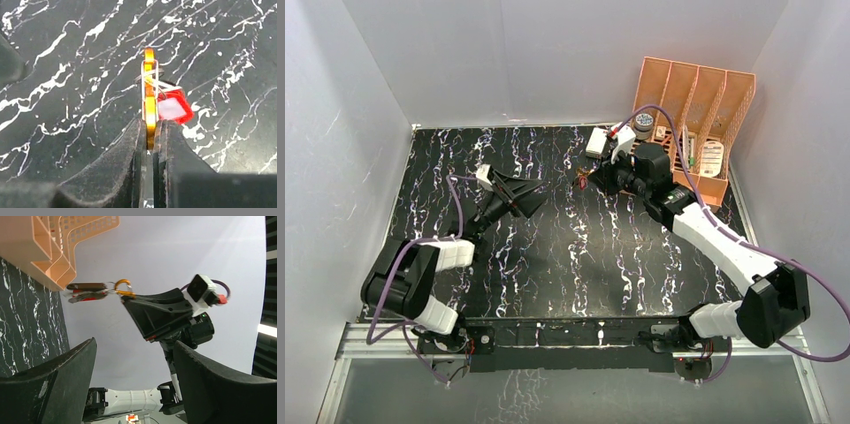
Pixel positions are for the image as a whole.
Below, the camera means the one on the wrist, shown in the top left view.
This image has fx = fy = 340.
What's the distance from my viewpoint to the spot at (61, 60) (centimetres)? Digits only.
46.1
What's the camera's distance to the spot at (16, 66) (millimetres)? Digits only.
233
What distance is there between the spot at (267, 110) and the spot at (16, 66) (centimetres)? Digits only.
26.4
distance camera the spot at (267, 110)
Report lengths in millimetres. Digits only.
366
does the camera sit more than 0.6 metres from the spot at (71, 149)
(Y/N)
N
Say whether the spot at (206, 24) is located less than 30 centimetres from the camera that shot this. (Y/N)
N
